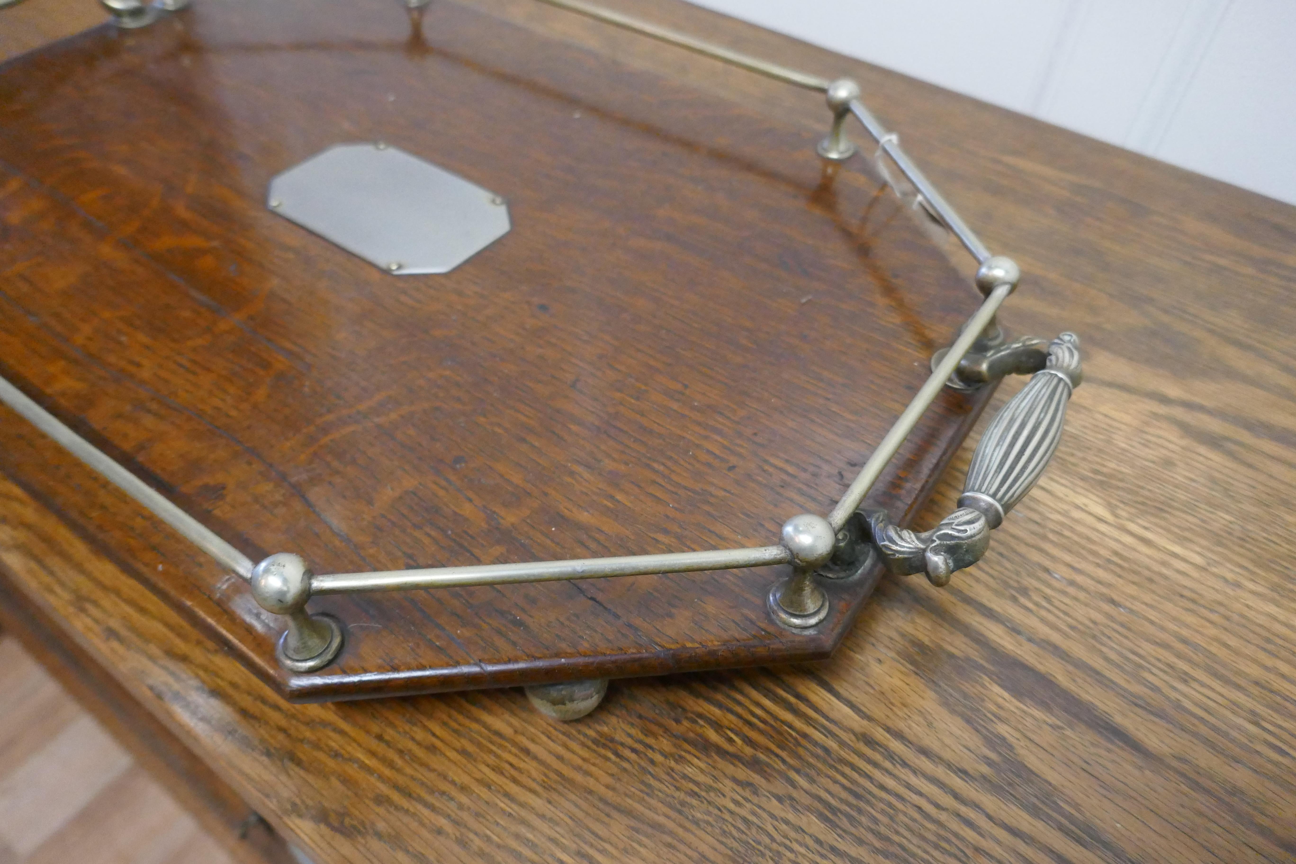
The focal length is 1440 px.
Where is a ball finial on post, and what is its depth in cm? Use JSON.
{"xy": [290, 604], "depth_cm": 41.6}
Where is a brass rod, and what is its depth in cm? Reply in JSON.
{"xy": [548, 569], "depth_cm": 42.2}
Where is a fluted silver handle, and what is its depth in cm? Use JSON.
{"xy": [989, 473], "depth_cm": 44.7}
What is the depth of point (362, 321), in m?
0.54
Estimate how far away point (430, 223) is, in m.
0.59
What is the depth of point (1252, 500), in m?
0.52
